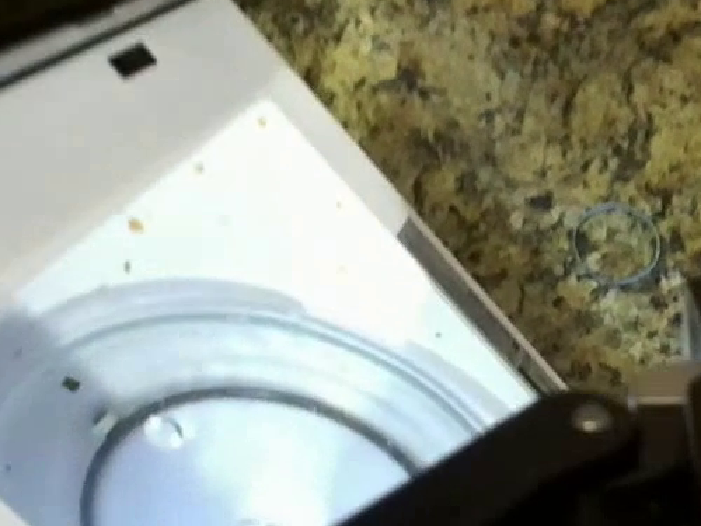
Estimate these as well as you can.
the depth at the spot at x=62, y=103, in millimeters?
308 mm

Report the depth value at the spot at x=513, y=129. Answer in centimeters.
43.1 cm

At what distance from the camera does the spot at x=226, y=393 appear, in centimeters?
45.6 cm

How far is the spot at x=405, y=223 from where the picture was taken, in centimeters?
41.9 cm

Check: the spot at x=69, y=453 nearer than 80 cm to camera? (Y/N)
Y

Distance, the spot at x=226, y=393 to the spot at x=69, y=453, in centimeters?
6.4 cm

